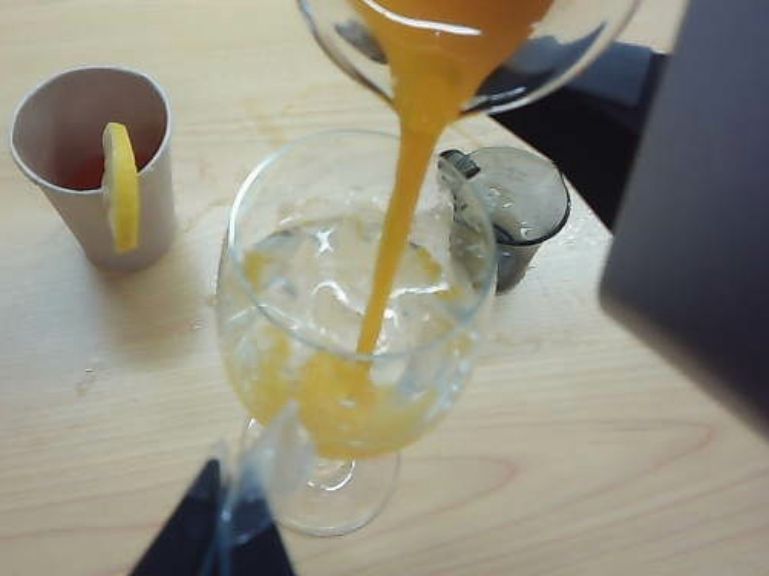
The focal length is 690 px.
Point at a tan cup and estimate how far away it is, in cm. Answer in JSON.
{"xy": [62, 117], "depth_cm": 34.5}
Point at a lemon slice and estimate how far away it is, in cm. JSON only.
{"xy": [120, 184], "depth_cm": 26.9}
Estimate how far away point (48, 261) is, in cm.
38.2
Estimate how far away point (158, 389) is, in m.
0.345
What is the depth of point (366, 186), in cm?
19.3
